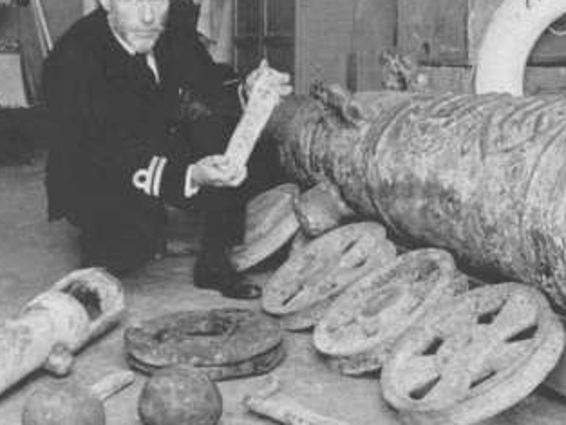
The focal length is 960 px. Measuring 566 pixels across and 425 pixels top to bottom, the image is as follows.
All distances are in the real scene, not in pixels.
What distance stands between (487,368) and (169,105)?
6.28 feet

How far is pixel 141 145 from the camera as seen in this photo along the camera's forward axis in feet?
11.7

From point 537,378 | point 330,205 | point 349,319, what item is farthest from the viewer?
point 330,205

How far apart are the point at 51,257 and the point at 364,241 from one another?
1.50m

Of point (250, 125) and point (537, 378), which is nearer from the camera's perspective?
point (537, 378)

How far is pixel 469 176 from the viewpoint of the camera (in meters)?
2.76

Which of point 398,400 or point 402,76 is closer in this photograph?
point 398,400

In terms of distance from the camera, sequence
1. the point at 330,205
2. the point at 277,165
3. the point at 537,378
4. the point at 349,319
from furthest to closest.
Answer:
the point at 277,165 → the point at 330,205 → the point at 349,319 → the point at 537,378

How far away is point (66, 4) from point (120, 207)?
4.65 m

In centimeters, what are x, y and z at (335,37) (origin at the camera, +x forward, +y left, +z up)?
(568, -31, 103)

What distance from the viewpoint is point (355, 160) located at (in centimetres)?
343

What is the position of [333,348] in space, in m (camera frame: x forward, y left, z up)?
(2.74, -0.15, -0.39)

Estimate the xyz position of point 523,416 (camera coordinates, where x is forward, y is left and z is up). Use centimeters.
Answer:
(244, -62, -53)

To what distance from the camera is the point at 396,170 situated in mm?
3132

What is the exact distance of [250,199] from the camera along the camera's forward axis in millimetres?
4194

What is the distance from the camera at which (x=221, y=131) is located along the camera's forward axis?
393 cm

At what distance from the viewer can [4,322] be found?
268 centimetres

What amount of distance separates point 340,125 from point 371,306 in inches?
37.1

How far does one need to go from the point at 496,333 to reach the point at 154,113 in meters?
1.82

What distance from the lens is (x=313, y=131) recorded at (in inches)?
152

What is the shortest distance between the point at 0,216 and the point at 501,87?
2634 mm

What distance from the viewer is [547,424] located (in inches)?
94.6
